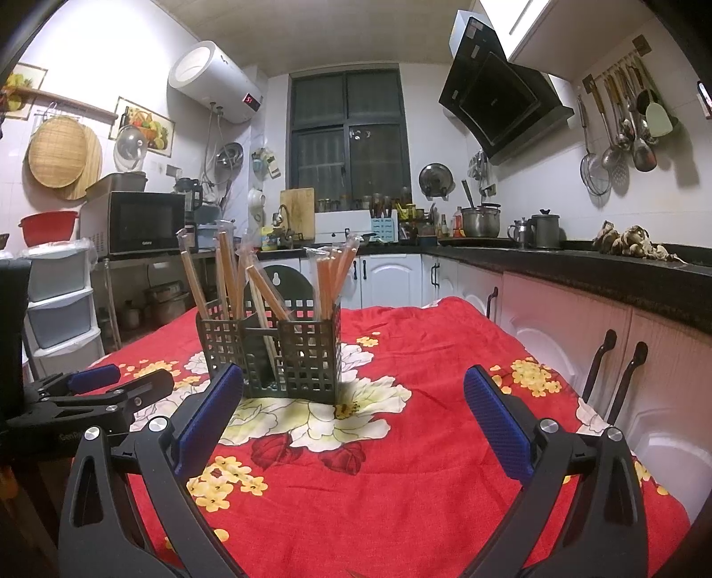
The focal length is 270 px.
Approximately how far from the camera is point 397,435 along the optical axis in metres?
0.237

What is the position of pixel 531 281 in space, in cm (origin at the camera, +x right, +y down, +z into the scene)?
(32.9, -1.9, 43.1)

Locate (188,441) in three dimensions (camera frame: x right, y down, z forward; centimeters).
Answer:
(-4.8, 4.4, 6.0)

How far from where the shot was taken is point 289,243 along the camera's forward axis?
226.4 cm

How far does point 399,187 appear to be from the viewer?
232.6 cm

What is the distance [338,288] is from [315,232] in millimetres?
2199

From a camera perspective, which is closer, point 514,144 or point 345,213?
point 514,144

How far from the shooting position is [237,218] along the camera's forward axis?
2.117 meters

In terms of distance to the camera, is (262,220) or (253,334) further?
(262,220)

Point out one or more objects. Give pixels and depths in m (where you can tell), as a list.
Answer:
- black counter (623, 266)
- dark green slotted utensil holder (271, 351): 0.304 m
- kettle (545, 229): 0.939 m
- red floral tablecloth (423, 444): 0.220 m

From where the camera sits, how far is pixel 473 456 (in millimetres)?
192

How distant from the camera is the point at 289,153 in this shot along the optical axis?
2.358m

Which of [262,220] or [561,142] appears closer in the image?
[561,142]

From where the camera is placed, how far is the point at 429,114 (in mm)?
2100

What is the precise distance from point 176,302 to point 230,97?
1561mm

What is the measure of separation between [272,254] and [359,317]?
140.6cm

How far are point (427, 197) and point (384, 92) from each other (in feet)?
4.024

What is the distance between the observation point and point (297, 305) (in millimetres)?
362
